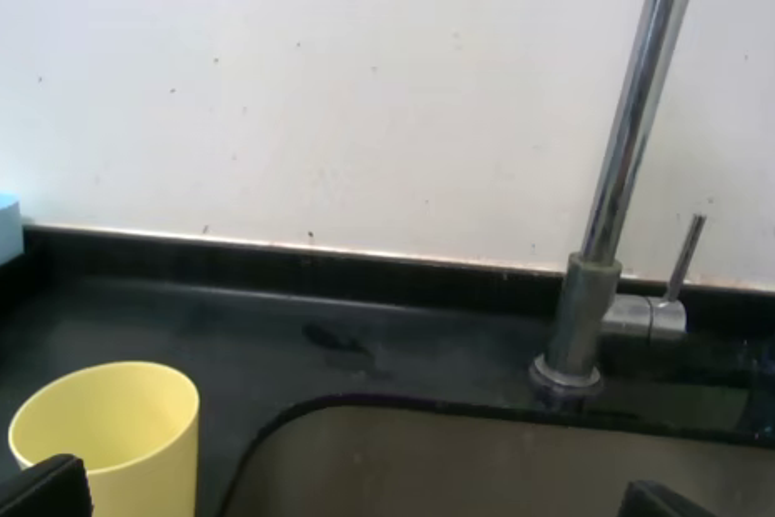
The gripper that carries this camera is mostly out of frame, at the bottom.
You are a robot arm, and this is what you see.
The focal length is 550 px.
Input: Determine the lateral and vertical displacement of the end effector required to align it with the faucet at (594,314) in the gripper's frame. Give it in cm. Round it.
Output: right 17 cm and down 11 cm
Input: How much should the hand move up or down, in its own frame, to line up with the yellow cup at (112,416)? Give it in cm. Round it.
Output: down 11 cm
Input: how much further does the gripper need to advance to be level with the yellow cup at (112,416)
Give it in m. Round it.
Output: roughly 0.15 m
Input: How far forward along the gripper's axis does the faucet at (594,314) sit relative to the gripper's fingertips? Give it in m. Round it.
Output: roughly 0.27 m
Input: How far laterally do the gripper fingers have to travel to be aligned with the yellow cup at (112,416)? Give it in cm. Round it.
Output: left 13 cm
